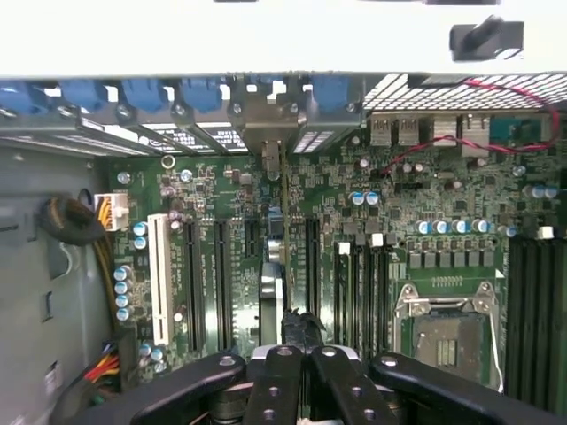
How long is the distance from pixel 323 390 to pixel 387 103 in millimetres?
146

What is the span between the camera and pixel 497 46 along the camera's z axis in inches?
3.40

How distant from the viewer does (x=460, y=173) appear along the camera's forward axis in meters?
0.24

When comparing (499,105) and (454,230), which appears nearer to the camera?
(499,105)

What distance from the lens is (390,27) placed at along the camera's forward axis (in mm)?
84

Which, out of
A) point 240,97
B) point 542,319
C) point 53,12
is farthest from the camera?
point 542,319

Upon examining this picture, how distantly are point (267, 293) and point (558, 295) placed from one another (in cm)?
22.0

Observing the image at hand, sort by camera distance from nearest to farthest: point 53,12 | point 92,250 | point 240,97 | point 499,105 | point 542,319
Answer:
point 53,12 < point 240,97 < point 499,105 < point 92,250 < point 542,319

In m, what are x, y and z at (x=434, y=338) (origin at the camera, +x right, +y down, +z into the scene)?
(0.108, 0.087, 0.246)

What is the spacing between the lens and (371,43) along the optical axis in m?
0.08

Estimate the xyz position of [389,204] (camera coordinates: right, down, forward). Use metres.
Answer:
(0.073, -0.008, 0.239)

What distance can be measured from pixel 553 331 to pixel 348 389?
0.807 ft

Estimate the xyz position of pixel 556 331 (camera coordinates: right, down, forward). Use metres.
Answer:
(0.198, 0.083, 0.249)

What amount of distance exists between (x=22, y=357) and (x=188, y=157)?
0.14 meters

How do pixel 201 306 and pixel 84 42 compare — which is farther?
pixel 201 306

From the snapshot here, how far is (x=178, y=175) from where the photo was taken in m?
0.23

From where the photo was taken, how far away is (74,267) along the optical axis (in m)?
0.19

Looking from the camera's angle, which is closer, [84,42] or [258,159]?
[84,42]

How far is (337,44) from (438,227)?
0.595 feet

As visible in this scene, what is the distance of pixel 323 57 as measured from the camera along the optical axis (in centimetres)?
8.4

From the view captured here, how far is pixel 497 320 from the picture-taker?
0.25 metres

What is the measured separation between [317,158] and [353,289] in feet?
0.31

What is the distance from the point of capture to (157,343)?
0.23 metres
